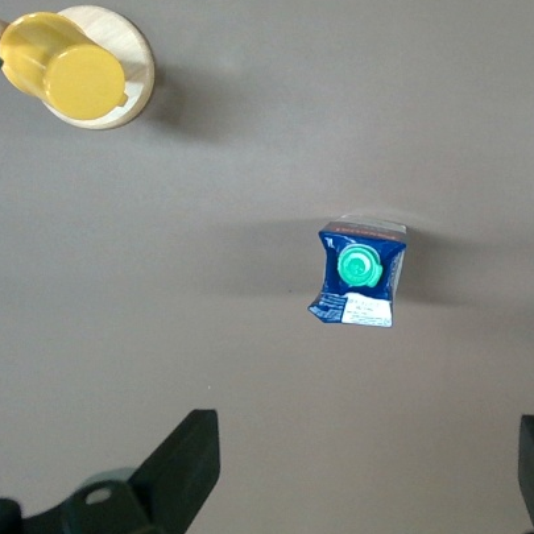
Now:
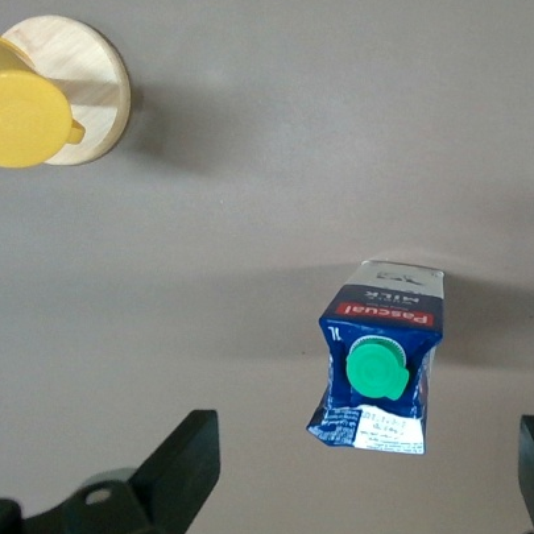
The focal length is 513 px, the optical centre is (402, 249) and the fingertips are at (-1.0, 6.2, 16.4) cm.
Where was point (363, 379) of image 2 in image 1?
[350, 273]
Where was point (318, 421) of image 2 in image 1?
[317, 302]
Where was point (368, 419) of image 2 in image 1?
[352, 303]
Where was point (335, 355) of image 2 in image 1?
[329, 257]
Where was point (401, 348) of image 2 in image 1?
[377, 253]
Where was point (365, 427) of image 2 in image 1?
[350, 308]
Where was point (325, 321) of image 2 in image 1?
[323, 234]
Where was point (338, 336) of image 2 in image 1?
[331, 245]
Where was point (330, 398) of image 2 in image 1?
[326, 287]
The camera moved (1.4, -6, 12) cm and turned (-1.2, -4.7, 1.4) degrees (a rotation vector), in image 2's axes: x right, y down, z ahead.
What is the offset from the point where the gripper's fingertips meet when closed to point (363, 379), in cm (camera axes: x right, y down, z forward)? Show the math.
Same point in image 1: (350, 273)
Lens distortion: small
Without the rotation = (350, 273) rotated by (1.2, 4.7, -1.4) degrees = (393, 263)
Parallax in y = 263 - 379 = -116 px
Pixels from centre = 263 - 249 = 14 px
Depth = (focal length * move down - pixels from centre * move ahead) / parallax = (513 * (-6) - 14 * 12) / (-116) = (-3078 - 168) / (-116) = -3246 / (-116) = 28.0 cm
Right of the camera = (x - centre x) * depth / focal length = (363 - 402) * 28.0 / 513 = -2.1 cm
Down from the camera = (y - centre y) * depth / focal length = (379 - 249) * 28.0 / 513 = 7.1 cm
Offset = (right, down, depth) - fingertips = (-2.1, 7.1, 28.0) - (-1.0, 6.2, 16.4) = (-1.1, 0.9, 11.6) cm
Between the fingers? no
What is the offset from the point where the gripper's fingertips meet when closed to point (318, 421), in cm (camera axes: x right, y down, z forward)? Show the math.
Same point in image 1: (317, 302)
Lens distortion: small
Without the rotation = (317, 302) rotated by (1.2, 4.7, -1.4) degrees = (361, 292)
Parallax in y = 292 - 421 = -129 px
Pixels from centre = 292 - 249 = 43 px
Depth = (focal length * move down - pixels from centre * move ahead) / parallax = (513 * (-6) - 43 * 12) / (-129) = (-3078 - 516) / (-129) = -3594 / (-129) = 27.9 cm
Right of the camera = (x - centre x) * depth / focal length = (318 - 402) * 27.9 / 513 = -4.6 cm
Down from the camera = (y - centre y) * depth / focal length = (421 - 249) * 27.9 / 513 = 9.4 cm
Offset = (right, down, depth) - fingertips = (-4.6, 9.4, 27.9) - (-1.0, 6.2, 16.4) = (-3.6, 3.2, 11.5) cm
Between the fingers? no
